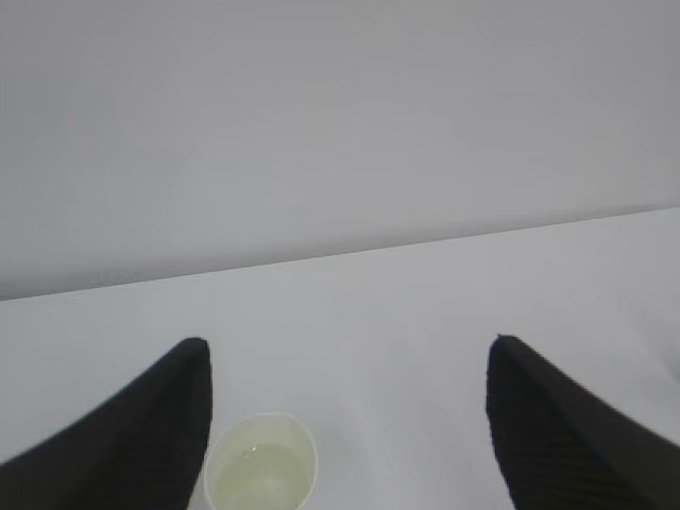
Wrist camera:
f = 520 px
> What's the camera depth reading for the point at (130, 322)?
The camera is 20.4 in from the point at (130, 322).
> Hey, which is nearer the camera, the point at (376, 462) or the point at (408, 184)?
The point at (376, 462) is in front.
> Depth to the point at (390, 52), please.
Looks like 19.1 in.
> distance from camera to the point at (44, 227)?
Looks like 20.2 in.
